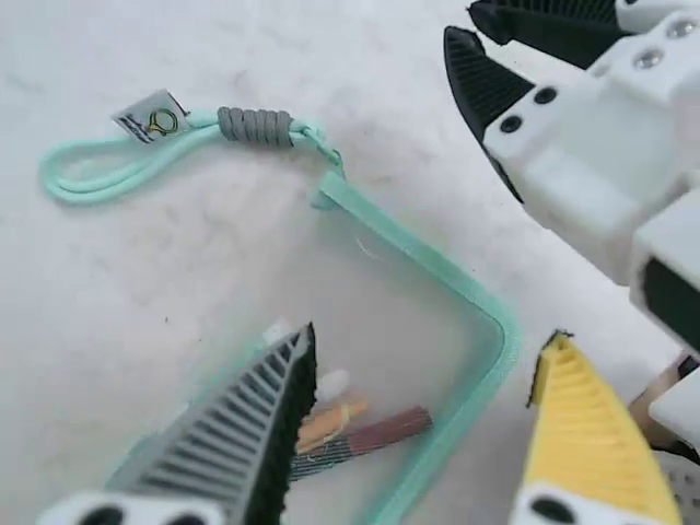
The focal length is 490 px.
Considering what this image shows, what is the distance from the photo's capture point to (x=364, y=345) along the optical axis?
0.255 m

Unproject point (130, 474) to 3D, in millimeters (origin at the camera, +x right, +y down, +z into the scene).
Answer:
(-36, 35, 82)

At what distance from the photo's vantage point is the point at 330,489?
25.2 centimetres

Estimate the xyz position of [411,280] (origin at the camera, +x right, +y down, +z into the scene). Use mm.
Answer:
(31, 9, 257)

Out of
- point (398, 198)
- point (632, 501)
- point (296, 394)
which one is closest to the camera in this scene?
point (632, 501)

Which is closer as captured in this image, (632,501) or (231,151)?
(632,501)

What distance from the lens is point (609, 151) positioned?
0.374 ft

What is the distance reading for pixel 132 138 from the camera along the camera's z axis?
0.263 meters

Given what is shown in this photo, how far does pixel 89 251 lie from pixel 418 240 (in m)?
0.175

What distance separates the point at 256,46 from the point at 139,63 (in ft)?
0.209

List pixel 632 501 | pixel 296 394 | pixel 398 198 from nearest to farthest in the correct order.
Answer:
pixel 632 501 < pixel 296 394 < pixel 398 198

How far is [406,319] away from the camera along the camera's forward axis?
25.6cm

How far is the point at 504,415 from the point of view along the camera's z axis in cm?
25.0

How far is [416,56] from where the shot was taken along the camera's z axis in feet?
0.868

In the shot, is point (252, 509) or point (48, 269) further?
point (48, 269)

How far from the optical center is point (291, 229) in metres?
0.259

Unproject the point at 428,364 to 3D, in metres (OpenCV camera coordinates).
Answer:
(0.039, 0.052, 0.253)

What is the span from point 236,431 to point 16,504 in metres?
0.248

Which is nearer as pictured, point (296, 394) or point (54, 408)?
point (296, 394)

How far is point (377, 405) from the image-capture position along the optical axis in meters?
0.252

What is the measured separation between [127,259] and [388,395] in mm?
155

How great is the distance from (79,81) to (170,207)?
0.086 m

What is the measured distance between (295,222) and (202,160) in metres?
0.060
